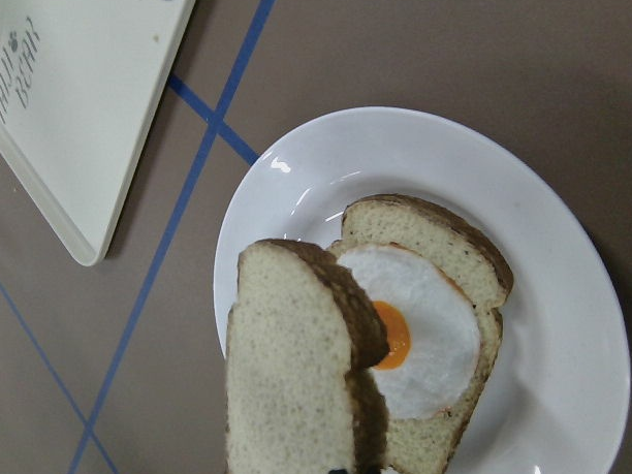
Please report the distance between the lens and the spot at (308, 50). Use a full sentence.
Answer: The spot at (308, 50) appears at a camera distance of 276 mm.
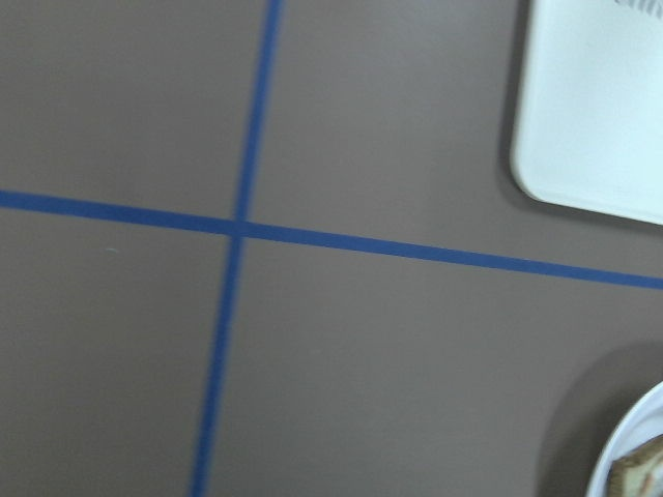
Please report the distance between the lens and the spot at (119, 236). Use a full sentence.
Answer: The spot at (119, 236) appears at a camera distance of 295 mm.
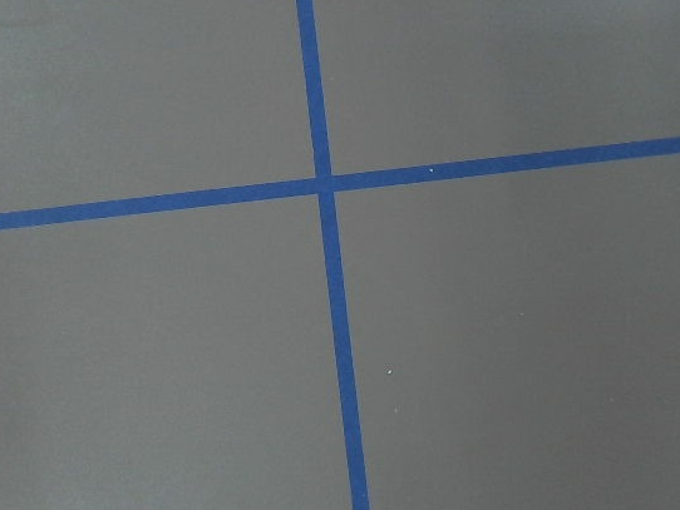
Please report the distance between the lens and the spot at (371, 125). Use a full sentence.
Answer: The spot at (371, 125) appears at a camera distance of 357 mm.
